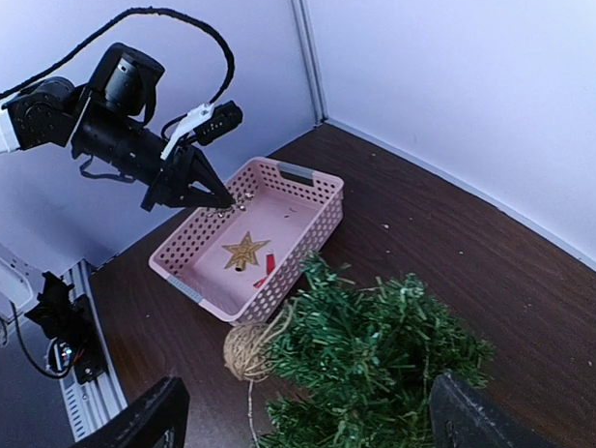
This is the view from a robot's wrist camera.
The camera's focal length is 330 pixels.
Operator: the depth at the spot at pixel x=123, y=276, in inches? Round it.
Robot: 24 inches
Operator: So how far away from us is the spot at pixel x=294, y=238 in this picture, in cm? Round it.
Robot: 58 centimetres
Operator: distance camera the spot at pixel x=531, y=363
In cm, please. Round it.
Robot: 34 centimetres
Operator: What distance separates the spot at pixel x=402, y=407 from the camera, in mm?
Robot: 155 millimetres
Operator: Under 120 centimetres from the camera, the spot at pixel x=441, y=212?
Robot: Yep
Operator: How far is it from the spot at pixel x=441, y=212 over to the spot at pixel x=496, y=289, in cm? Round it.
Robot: 18 centimetres
